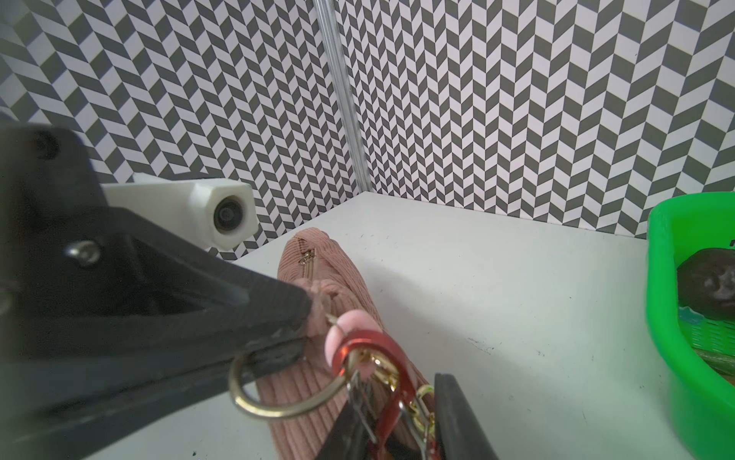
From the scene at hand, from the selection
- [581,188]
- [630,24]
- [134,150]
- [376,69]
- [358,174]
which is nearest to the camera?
[630,24]

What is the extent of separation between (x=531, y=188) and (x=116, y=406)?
50.8 cm

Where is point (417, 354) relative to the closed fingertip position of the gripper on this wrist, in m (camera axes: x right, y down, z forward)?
(0.037, 0.065, 0.182)

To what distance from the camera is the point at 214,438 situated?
24.1 centimetres

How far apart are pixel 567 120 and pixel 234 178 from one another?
603 millimetres

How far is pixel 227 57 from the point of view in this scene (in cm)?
48.4

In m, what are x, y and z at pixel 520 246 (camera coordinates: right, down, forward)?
(0.216, 0.010, 0.407)

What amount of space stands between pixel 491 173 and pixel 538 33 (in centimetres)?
19.5

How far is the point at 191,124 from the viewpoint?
46.9cm

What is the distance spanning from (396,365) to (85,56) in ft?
1.939

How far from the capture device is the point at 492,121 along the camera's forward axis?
0.436 meters

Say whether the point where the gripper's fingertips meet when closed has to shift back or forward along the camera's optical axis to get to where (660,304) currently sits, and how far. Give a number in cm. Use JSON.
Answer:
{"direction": "forward", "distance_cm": 6.9}

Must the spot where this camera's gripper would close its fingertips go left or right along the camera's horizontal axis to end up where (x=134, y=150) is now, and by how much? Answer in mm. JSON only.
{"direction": "left", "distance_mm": 415}

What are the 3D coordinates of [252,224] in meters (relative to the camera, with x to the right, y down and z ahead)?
(-0.075, -0.008, 0.146)

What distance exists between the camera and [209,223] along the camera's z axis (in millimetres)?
132

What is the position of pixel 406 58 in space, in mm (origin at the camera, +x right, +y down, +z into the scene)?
(45, -322, 491)

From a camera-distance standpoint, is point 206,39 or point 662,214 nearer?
point 662,214

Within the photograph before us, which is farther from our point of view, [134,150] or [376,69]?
[376,69]

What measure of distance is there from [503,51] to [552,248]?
28.4 cm

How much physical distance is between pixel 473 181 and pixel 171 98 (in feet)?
1.841

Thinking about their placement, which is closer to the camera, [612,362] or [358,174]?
[612,362]

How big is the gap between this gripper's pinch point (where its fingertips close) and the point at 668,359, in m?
0.163

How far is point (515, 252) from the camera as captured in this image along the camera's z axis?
396 millimetres

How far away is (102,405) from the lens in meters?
0.067

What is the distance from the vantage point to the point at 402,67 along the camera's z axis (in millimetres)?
506

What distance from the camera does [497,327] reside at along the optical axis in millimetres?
288

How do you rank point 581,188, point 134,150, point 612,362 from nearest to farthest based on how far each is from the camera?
point 612,362, point 581,188, point 134,150
